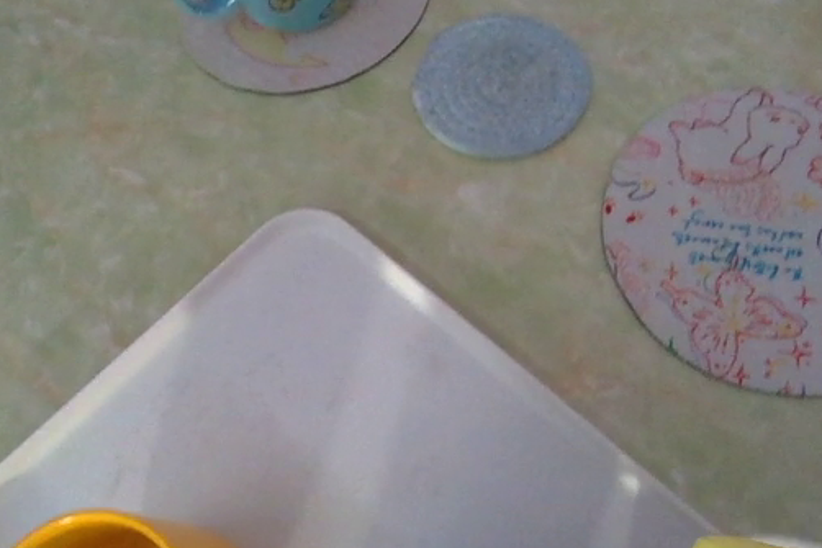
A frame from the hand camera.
Teleop here, how wide is the grey woven coaster @ (x=501, y=85) so I can set the jaws? No need to be exact. approximately 11 centimeters
How far does the drawn pink coaster @ (x=737, y=224) sit from the white tray @ (x=311, y=413)? No need to be exact. approximately 25 centimeters
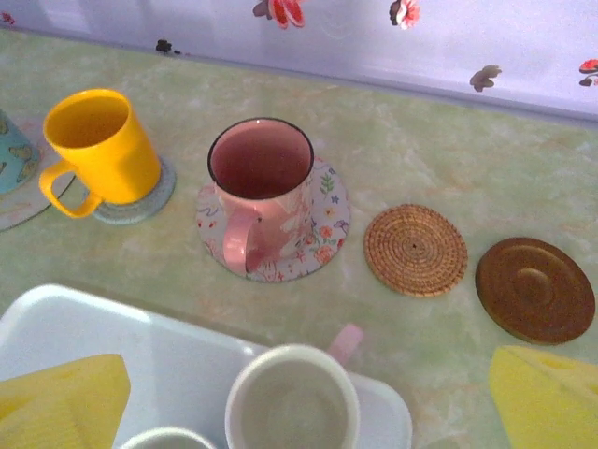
How far does the handle @ (x=244, y=219) sit from the yellow cup @ (x=92, y=128)? No need to be exact. approximately 22 centimeters
